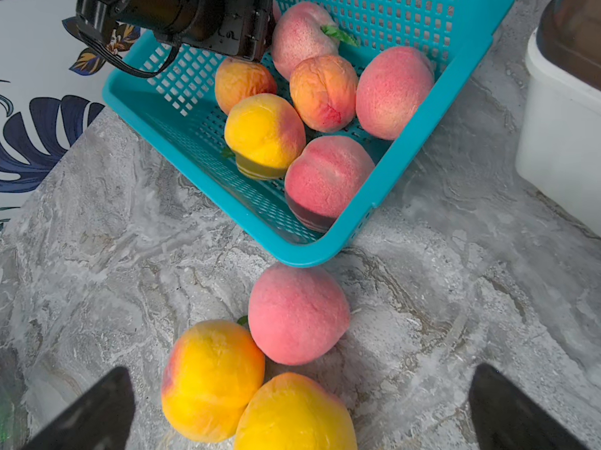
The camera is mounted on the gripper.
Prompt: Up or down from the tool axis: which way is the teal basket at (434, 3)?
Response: up

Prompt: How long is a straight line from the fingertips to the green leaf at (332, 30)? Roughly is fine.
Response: 35 centimetres

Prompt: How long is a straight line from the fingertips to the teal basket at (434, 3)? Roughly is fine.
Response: 31 centimetres

